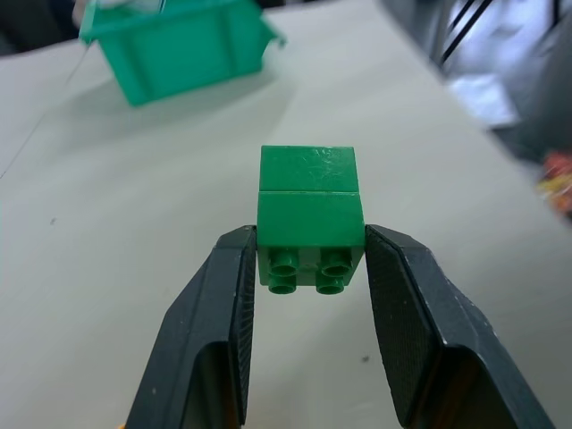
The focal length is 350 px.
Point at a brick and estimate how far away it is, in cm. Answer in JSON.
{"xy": [310, 217], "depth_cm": 9.7}
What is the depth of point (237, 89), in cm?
37.0
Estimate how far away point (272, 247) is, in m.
0.09
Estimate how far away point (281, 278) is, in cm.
10.8
